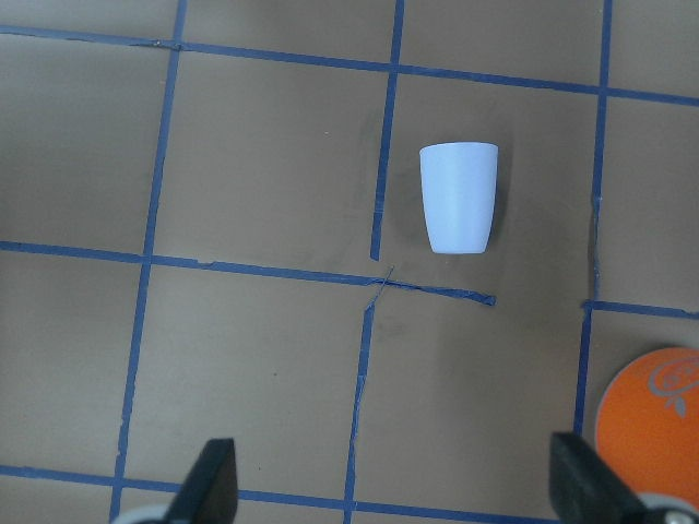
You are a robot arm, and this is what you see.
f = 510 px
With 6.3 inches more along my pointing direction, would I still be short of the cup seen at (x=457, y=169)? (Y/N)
Y

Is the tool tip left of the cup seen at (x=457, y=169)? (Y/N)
Y

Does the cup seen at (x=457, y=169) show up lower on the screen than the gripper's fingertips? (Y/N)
N

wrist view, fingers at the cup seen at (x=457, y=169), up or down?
up

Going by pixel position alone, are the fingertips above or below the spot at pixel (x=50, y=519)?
above

